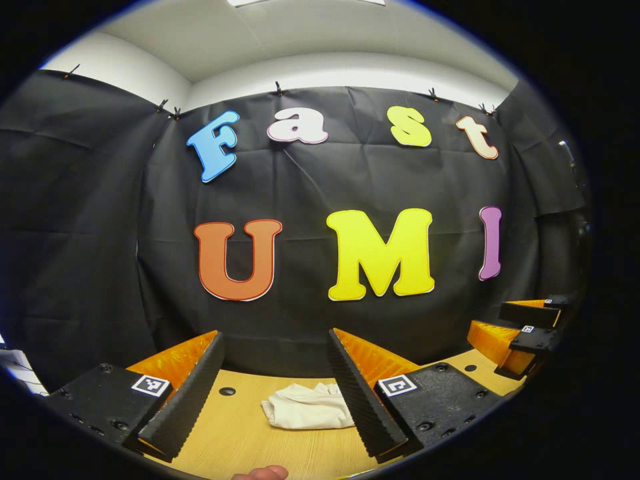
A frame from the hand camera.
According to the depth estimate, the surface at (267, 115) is 691 millimeters from the camera.
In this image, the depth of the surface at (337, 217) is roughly 624 millimeters.
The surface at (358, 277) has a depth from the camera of 600 millimeters.
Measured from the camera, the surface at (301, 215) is 636 millimeters away.
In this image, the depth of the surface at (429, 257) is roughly 598 millimeters.
